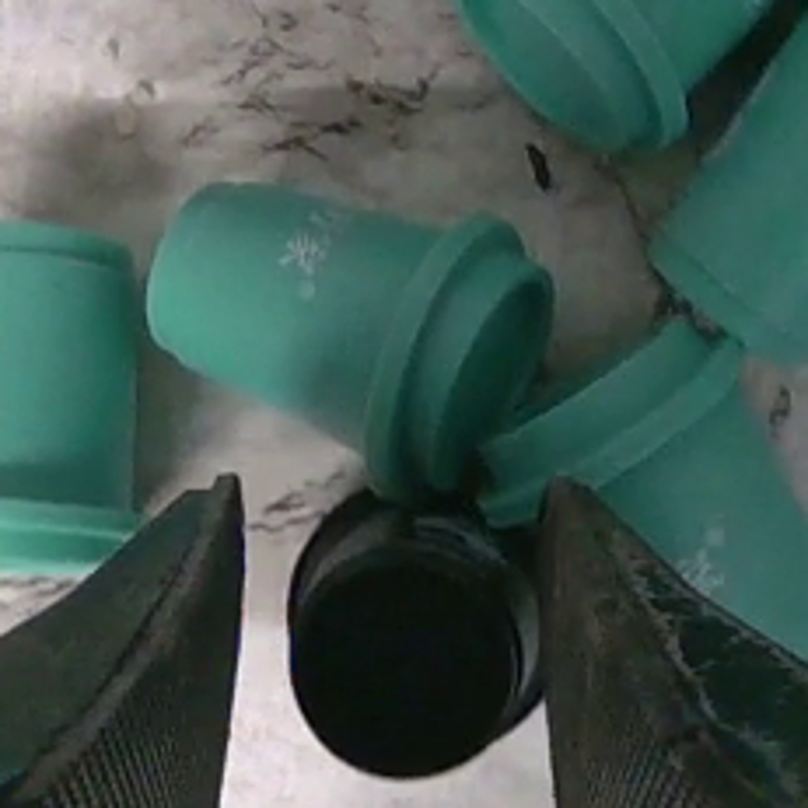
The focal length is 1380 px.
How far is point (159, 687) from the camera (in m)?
0.098
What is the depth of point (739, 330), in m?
0.159
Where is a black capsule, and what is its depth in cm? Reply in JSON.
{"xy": [414, 638], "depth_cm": 14.6}
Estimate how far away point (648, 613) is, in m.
0.103
